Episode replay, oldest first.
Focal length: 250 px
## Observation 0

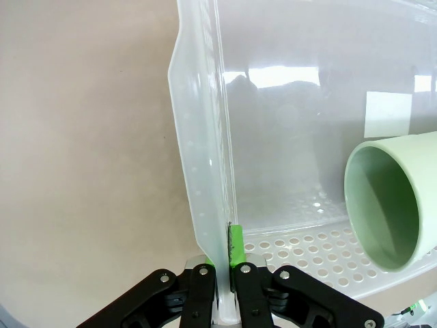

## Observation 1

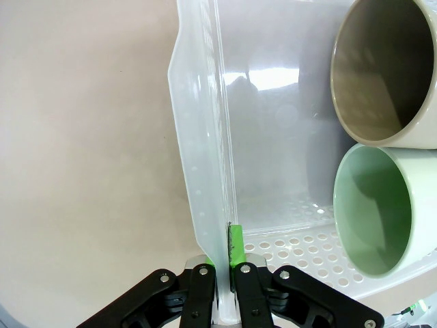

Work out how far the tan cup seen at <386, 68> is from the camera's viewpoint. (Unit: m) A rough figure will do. 0.14 meters
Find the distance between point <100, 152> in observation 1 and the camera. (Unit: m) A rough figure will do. 0.17 meters
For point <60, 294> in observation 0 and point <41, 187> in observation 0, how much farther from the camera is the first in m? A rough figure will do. 0.06 meters
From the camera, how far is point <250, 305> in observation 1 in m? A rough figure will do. 0.08 meters
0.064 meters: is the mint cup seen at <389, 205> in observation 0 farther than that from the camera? yes
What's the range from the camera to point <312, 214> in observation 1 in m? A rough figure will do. 0.20 meters
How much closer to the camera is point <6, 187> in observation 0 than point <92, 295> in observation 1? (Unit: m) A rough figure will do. 0.05 meters
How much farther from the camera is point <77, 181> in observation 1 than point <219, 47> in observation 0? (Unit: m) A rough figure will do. 0.03 meters
